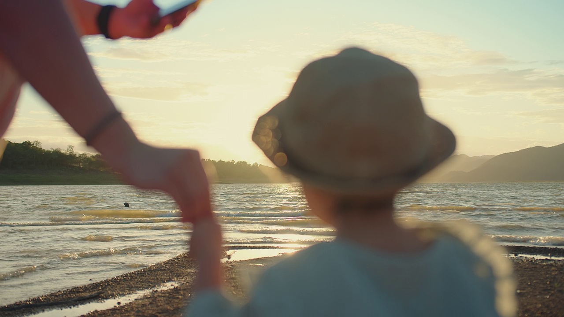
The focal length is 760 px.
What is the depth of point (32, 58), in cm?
82.2
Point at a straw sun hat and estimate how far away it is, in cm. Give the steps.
Pixel: (354, 127)
Edges: (257, 120), (452, 134)
Size in the image = sqrt((452 - 257)^2 + (134 - 120)^2) = 196 px
Physical size: about 28.5 cm
Distance = focal length * physical size / size in the image = 760 * 28.5 / 196 = 110.5 cm
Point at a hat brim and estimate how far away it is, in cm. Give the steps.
Pixel: (349, 186)
Edges: (253, 140), (444, 160)
Size in the image = sqrt((444 - 253)^2 + (160 - 140)^2) = 192 px
Physical size: about 28.3 cm
Distance = focal length * physical size / size in the image = 760 * 28.3 / 192 = 112.0 cm
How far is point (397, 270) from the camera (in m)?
1.08
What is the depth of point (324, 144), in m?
1.10
